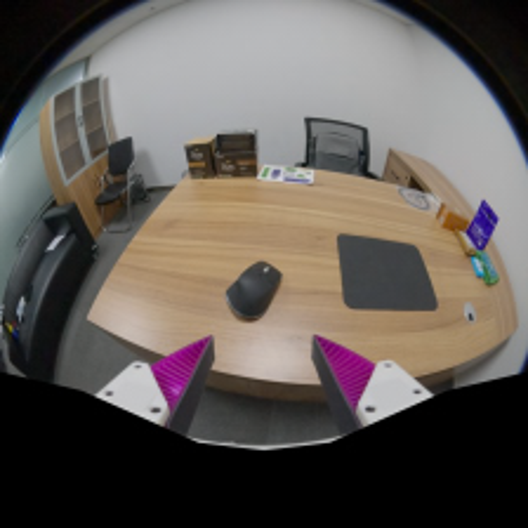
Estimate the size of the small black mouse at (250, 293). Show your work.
Physical size ~ 10.7 cm
Opposite edges: (237, 314), (269, 265)
Apparent size = sqrt((269 - 237)**2 + (314 - 265)**2) = 59 px
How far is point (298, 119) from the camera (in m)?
1.43
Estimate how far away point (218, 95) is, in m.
1.32
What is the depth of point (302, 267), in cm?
42.5
